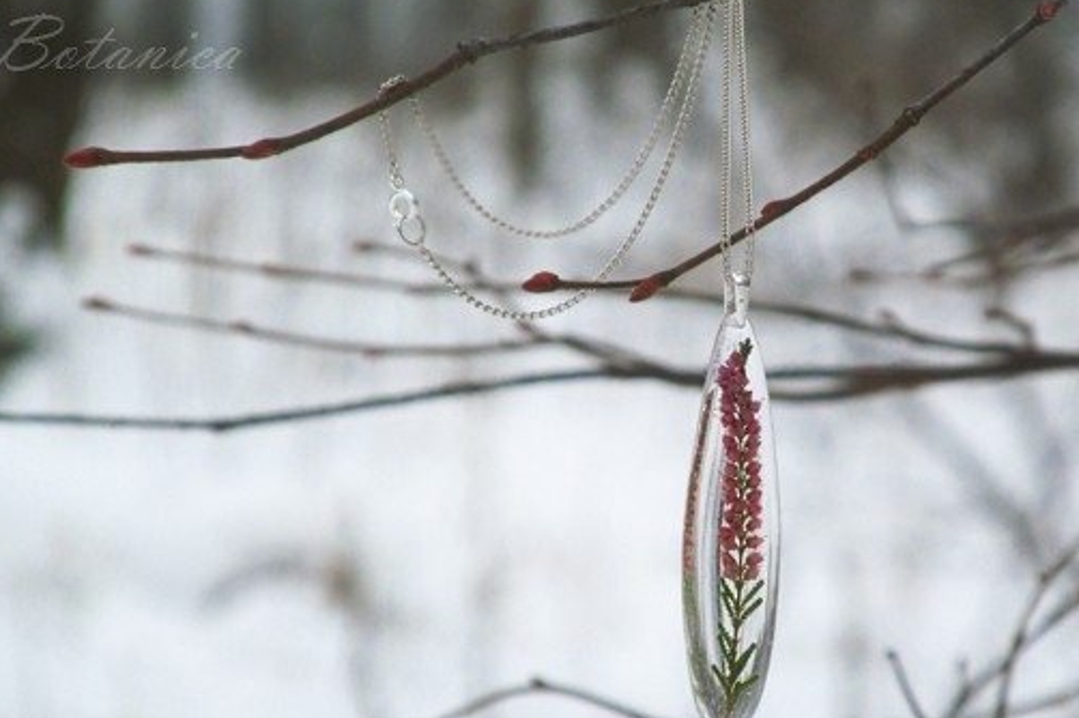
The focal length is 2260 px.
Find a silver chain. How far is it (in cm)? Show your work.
Location: (680, 121)
Edges: (422, 254), (744, 87)
Size in pixels = sqrt((744 - 422)^2 + (254 - 87)^2) = 363 px
True size ≈ 5.5 cm
Distance from the camera = focal length * true size / size in pixels = 2260 * 5.5 / 363 = 34.2 cm
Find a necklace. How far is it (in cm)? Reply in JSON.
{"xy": [729, 452], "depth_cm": 31.9}
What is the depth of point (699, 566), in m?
0.320
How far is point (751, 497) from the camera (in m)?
0.319
